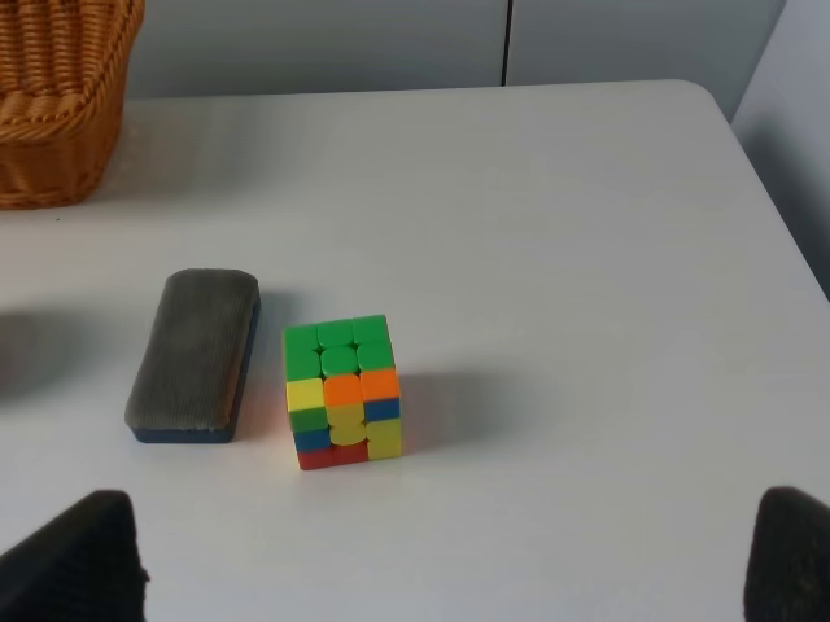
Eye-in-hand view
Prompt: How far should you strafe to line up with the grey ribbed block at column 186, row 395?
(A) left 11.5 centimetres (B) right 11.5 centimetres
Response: A

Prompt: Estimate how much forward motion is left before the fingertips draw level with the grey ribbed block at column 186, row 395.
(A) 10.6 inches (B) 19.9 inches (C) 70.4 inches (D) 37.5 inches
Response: A

